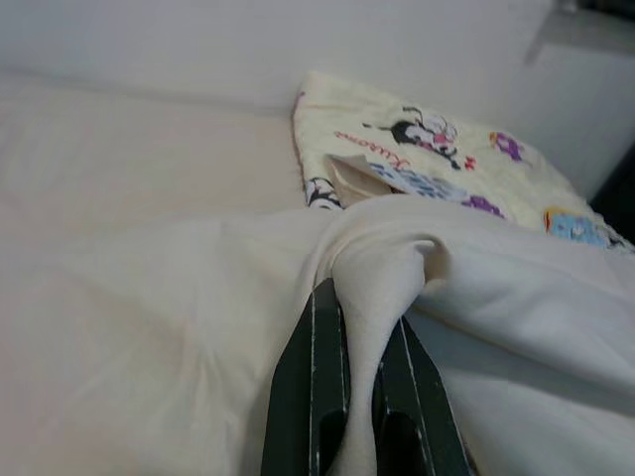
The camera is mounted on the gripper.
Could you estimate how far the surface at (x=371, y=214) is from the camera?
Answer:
12.5 centimeters
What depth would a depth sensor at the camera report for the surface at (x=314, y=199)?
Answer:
56.9 centimeters
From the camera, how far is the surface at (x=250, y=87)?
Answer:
85.4 centimeters
